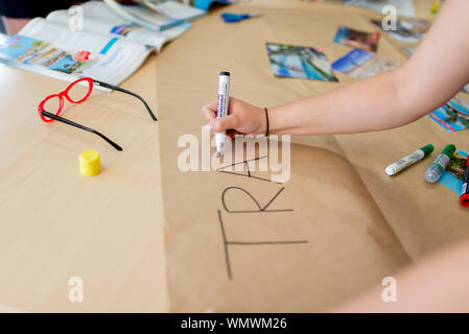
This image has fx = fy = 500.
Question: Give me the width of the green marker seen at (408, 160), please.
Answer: 0.015 m

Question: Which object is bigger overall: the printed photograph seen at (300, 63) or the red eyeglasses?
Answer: the red eyeglasses

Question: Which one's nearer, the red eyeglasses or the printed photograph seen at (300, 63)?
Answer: the red eyeglasses

